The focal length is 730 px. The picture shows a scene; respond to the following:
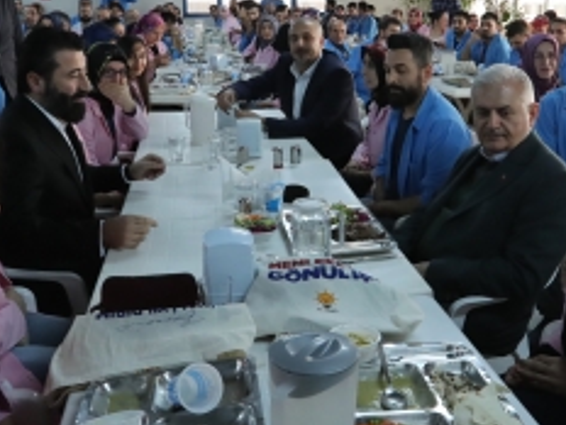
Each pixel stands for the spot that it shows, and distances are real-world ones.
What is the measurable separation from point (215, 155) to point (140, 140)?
0.97 metres

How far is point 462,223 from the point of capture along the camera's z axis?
8.47 feet

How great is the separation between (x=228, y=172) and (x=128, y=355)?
1702 mm

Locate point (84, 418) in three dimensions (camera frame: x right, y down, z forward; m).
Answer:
(-0.37, 0.38, 1.44)

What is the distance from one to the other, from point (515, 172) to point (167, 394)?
146 cm

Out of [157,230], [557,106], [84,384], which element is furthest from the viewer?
[557,106]

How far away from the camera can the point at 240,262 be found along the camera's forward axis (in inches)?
76.4

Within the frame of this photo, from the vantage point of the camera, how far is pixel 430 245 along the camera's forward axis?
2.72m

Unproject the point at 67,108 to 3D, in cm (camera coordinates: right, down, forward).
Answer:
(-91, -45, 309)

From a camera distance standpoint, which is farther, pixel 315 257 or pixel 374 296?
pixel 315 257

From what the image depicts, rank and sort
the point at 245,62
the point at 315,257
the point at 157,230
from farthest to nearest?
1. the point at 245,62
2. the point at 157,230
3. the point at 315,257

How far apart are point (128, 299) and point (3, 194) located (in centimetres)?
117

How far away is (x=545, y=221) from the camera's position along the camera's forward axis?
2353 millimetres

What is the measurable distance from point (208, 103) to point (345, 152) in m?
0.94

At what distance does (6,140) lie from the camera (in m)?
2.82

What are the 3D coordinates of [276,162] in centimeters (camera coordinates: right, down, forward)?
(-2, -25, 353)

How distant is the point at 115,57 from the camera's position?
4.38 m

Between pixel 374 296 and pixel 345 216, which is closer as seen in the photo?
pixel 374 296

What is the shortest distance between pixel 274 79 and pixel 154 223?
3.16m

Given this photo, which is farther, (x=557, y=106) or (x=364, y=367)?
(x=557, y=106)

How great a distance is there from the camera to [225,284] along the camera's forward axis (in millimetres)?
1963

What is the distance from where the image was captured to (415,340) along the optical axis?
179 cm

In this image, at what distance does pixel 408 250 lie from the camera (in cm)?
285
